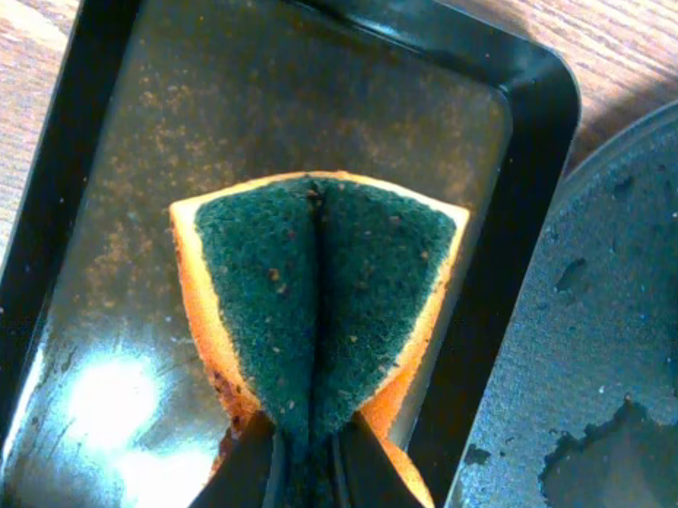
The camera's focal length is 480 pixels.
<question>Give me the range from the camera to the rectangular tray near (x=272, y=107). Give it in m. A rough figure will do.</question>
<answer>The rectangular tray near (x=272, y=107) sits about 0.20 metres away.</answer>
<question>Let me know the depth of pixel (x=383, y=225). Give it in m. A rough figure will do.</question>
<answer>Depth: 0.09 metres.</answer>
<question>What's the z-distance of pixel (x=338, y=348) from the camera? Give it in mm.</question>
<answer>The camera is 84 millimetres from pixel (x=338, y=348).</answer>
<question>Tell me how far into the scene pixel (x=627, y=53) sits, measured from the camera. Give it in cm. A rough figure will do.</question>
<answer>It's 24 centimetres away.</answer>
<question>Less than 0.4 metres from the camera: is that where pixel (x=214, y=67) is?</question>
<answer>Yes.</answer>
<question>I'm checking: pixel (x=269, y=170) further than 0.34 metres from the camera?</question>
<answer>No.</answer>
